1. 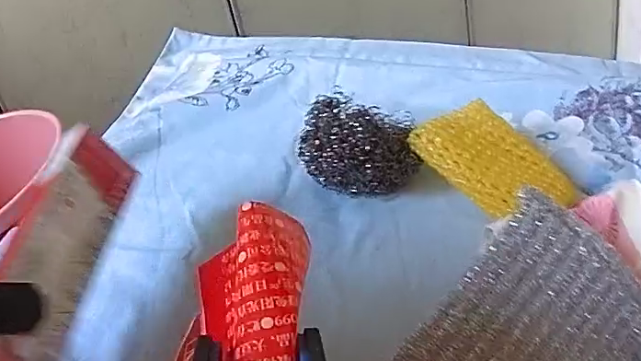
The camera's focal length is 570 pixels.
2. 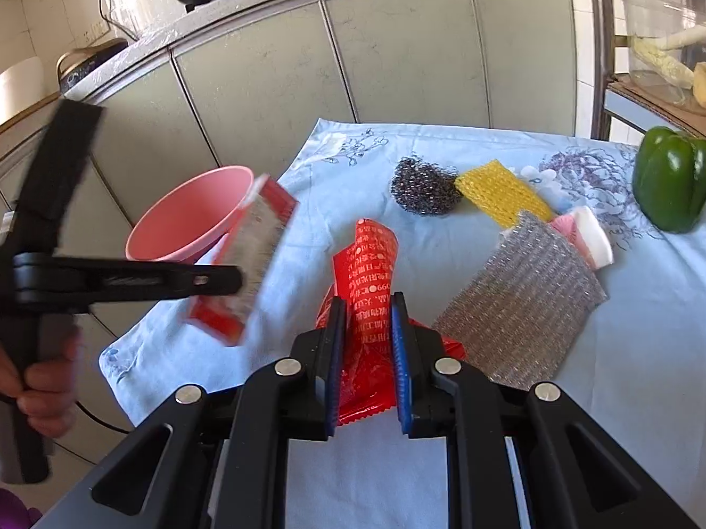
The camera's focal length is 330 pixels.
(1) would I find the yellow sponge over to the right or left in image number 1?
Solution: right
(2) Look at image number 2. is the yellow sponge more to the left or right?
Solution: right
